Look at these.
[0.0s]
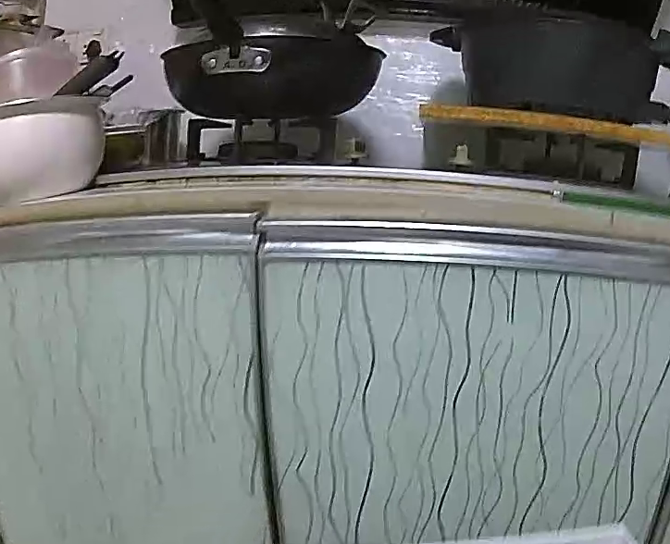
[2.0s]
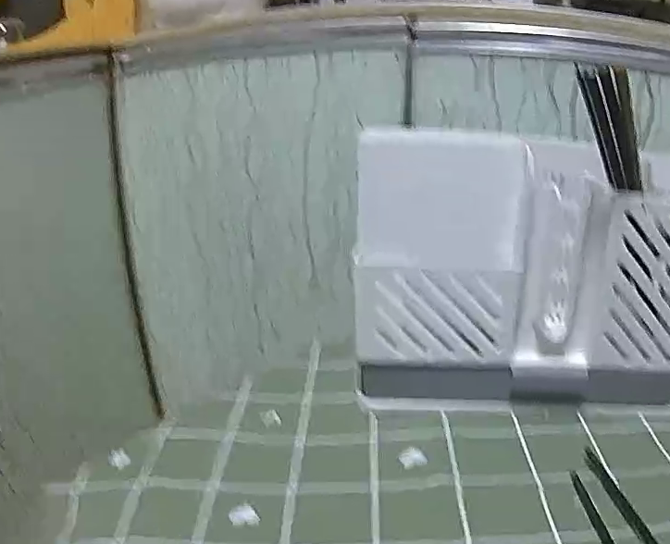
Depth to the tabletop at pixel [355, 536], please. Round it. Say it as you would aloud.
twenty-eight centimetres
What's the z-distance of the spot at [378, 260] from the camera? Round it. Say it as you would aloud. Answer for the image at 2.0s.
thirty-five centimetres
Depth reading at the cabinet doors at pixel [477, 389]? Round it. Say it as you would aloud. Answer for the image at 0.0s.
fifty-four centimetres
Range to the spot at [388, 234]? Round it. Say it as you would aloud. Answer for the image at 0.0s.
fifty-two centimetres
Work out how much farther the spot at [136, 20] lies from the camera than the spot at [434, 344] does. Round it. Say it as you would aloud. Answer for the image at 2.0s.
sixty centimetres
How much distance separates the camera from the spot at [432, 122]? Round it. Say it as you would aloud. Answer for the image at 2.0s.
seventy centimetres
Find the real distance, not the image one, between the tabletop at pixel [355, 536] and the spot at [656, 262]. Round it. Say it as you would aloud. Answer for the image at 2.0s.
twenty-five centimetres
